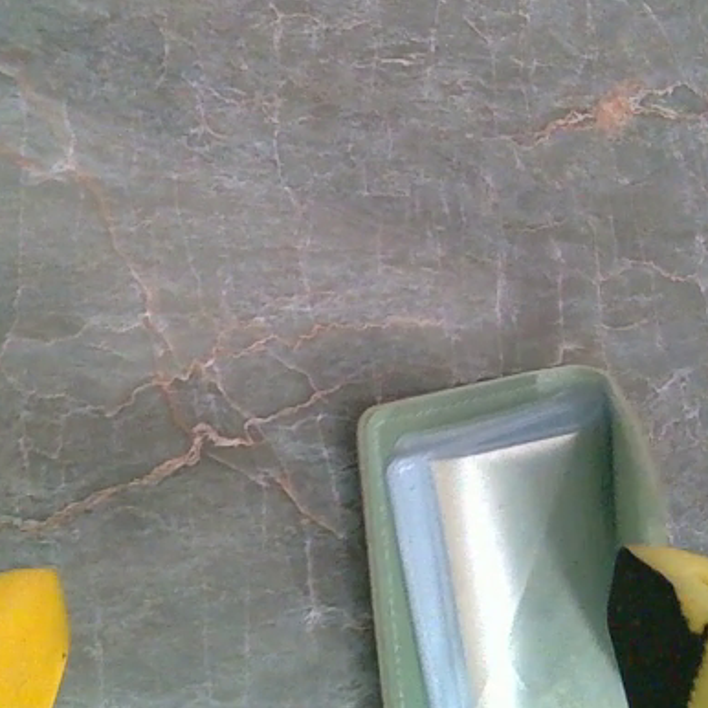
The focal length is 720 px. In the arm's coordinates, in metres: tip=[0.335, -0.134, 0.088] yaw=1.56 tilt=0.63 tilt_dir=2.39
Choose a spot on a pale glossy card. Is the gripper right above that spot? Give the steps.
Pale glossy card: at (510, 556)
Going straight down, the gripper lands at: (188, 473)
Offset right in the image ≈ 0.082 m
Offset up in the image ≈ -0.028 m
Image right, in the arm's axes = (cos(yaw), sin(yaw)) = (cos(1.56), sin(1.56)) = (0.011, 1.000)
Image up, in the arm's axes = (-sin(yaw), cos(yaw)) = (-1.000, 0.011)
Move = offset right × image right + offset up × image up = 0.082 × (0.011, 1.000) + (-0.028) × (-1.000, 0.011) = (0.029, 0.082) m
Target = tip + move = (0.335, -0.134) + (0.029, 0.082) = (0.364, -0.052) m
Distance to move = √(0.029² + 0.082²) = 0.087 m
Lined up (within 0.02 m)? 0.087 ≥ 0.02, so no
